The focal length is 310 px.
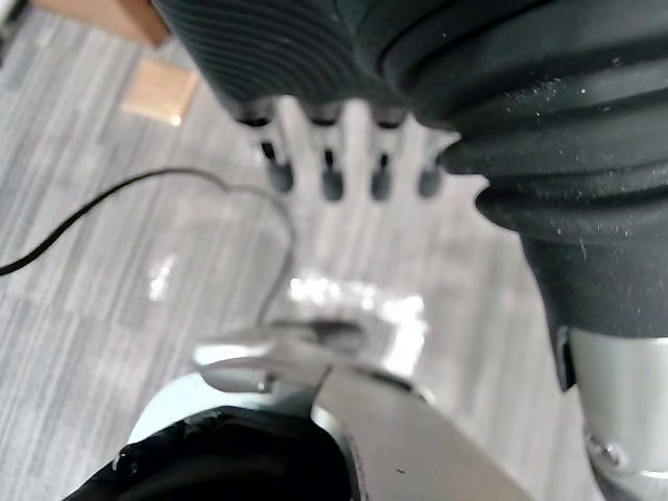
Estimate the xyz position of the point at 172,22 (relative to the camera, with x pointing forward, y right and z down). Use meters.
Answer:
(0.066, -0.035, -0.049)

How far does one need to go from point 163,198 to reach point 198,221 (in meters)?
0.08

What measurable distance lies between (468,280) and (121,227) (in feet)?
2.17

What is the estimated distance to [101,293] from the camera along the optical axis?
58.5 cm

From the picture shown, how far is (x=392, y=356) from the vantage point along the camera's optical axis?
58.5 cm

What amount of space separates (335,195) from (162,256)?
50.7cm

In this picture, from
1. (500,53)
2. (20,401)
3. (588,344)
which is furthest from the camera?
(20,401)

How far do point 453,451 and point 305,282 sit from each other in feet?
1.43

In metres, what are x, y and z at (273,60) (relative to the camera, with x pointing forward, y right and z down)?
(0.071, -0.015, -0.044)

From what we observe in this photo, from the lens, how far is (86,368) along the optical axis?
56.8cm

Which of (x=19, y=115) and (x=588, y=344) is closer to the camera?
(x=588, y=344)

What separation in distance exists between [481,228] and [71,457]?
0.84 m

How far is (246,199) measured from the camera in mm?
615

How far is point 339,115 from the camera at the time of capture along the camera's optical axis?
0.11 meters

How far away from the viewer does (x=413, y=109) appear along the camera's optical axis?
2.51 inches

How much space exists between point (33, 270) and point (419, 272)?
2.342 ft

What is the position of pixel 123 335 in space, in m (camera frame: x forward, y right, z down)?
(0.577, -0.396, 0.137)

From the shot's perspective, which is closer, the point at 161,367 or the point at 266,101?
the point at 266,101

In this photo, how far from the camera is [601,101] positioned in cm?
4.4

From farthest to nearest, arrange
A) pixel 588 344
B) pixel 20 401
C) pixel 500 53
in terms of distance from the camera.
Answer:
1. pixel 20 401
2. pixel 588 344
3. pixel 500 53

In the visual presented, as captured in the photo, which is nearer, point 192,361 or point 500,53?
point 500,53

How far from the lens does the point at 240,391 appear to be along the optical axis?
0.20 metres

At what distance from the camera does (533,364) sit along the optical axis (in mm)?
592
